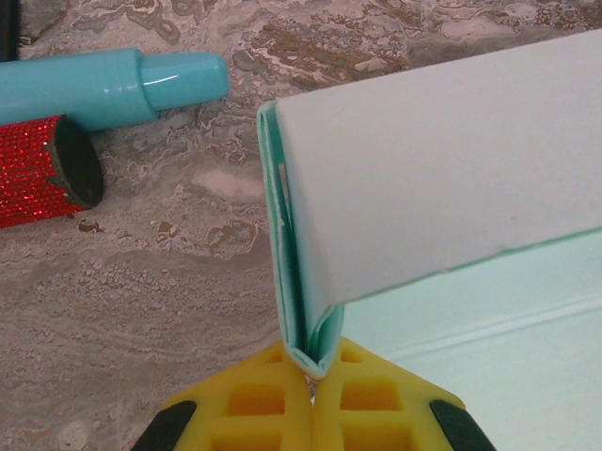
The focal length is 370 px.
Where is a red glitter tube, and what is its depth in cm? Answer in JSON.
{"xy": [51, 173], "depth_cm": 13.4}
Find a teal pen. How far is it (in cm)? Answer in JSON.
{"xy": [114, 88], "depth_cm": 15.3}
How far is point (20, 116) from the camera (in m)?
0.151
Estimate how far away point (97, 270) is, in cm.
15.6
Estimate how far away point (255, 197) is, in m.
0.167
